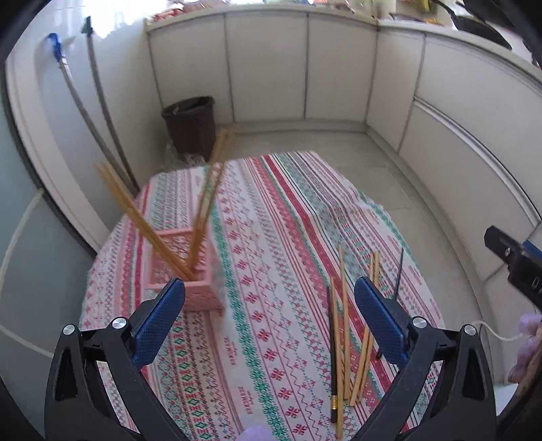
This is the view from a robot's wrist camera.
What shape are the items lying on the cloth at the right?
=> They are long, thin and straight, like sticks.
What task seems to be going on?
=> Sorting chopsticks into a holder
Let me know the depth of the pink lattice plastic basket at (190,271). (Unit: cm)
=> Maybe 24.3 cm.
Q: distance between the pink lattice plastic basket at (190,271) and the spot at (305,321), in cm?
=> I get 16.5 cm.
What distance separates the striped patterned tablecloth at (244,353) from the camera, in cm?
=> The camera is 23.0 cm from the striped patterned tablecloth at (244,353).
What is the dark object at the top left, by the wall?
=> A black bin
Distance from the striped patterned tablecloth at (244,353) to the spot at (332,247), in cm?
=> Best guess: 21.6 cm.
